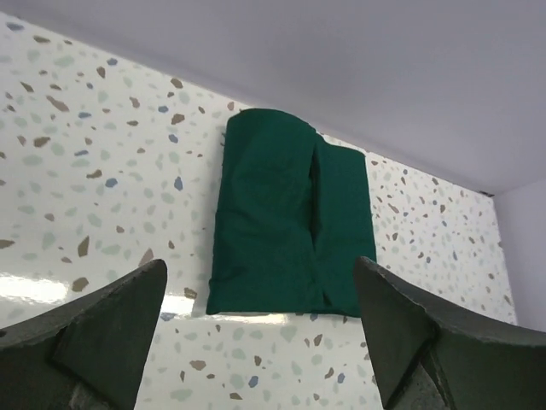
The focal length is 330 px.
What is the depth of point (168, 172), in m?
0.48
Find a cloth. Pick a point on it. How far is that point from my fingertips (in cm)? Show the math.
Where the fingertips would meet: at (260, 262), depth: about 14.8 cm
Cloth: at (293, 232), depth: about 47.8 cm
Forward = object depth - fingertip depth = 47.8 - 14.8 = 33.0 cm
Right of the fingertips: about 2.9 cm
Down from the fingertips: about 1.1 cm
Distance = sqrt(forward^2 + right^2 + down^2) = sqrt(33.0^2 + 2.9^2 + 1.1^2) = 33.1 cm
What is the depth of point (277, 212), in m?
0.48
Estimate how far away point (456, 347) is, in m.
0.07
